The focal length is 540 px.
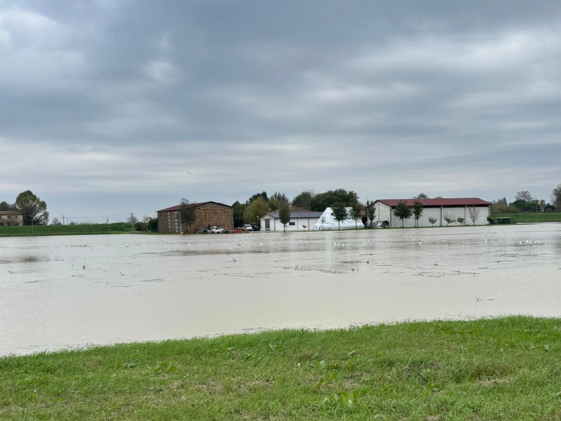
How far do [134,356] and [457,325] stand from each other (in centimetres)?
492

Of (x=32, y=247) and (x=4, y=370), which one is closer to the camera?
(x=4, y=370)

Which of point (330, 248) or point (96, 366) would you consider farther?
point (330, 248)

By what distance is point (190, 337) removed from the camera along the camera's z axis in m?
9.49

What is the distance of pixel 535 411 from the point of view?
4.52 metres

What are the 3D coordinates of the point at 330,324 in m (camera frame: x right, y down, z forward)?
(0.95, 2.16, 10.18)

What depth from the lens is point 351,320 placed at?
10.6m

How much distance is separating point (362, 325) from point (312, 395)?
455 centimetres

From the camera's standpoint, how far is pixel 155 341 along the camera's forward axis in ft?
28.8

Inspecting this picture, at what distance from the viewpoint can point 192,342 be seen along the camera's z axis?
8013mm

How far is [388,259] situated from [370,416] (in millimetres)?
21177

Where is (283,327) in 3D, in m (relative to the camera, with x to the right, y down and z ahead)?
(0.07, 2.20, 10.14)

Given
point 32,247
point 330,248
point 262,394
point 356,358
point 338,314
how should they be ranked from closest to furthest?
point 262,394
point 356,358
point 338,314
point 330,248
point 32,247

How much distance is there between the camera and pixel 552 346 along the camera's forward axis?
6.71 meters

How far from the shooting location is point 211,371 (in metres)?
6.24

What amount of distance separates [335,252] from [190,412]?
27.1 m

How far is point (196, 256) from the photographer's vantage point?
104 ft

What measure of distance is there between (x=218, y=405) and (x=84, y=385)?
170 cm

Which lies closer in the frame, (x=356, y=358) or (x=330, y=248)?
(x=356, y=358)

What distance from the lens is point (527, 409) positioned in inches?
180

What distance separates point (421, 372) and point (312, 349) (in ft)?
5.58

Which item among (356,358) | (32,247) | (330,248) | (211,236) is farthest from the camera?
(211,236)

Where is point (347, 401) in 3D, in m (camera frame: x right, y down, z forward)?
(0.61, 1.73, 4.89)
